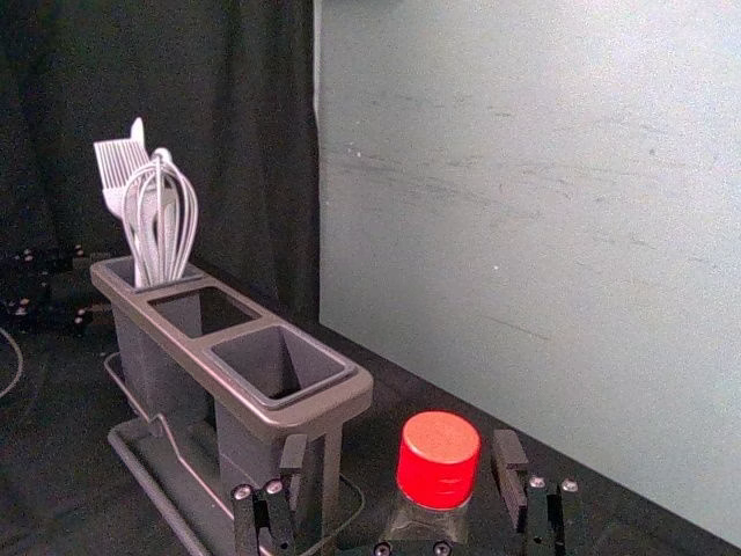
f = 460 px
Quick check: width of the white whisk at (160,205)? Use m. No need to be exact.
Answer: 0.05
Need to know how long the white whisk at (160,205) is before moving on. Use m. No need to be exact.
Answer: 0.08
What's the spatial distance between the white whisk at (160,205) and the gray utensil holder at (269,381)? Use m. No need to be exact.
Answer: 0.12
